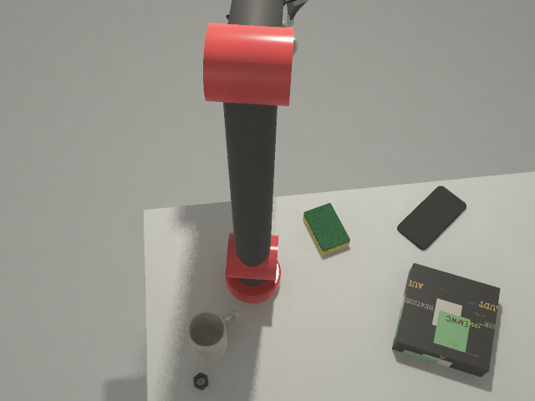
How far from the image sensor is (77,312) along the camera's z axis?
1931 millimetres

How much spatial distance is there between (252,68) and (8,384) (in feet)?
5.18

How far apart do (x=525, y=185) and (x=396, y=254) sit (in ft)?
1.14

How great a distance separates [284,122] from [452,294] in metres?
1.31

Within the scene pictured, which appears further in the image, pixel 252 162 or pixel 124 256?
pixel 124 256

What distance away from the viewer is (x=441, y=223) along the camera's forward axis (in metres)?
1.27

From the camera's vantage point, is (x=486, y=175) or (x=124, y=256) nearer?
(x=124, y=256)

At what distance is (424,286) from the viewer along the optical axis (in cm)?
115.8

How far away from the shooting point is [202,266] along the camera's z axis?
1.22m

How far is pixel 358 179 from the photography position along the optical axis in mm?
2207

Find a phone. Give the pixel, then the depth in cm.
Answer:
(431,217), 127.9 cm

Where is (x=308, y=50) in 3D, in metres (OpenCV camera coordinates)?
(0.170, -0.630, 2.528)

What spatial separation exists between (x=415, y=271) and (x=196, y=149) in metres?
1.27

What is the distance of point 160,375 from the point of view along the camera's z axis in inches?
43.66

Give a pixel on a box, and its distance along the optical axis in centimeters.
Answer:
[447, 320], 112.4 centimeters

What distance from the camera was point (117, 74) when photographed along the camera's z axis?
2.44 meters

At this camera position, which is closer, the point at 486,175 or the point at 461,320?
the point at 461,320

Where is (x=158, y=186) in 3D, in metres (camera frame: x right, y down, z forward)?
(-0.394, -0.050, 2.175)

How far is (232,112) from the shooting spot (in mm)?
686
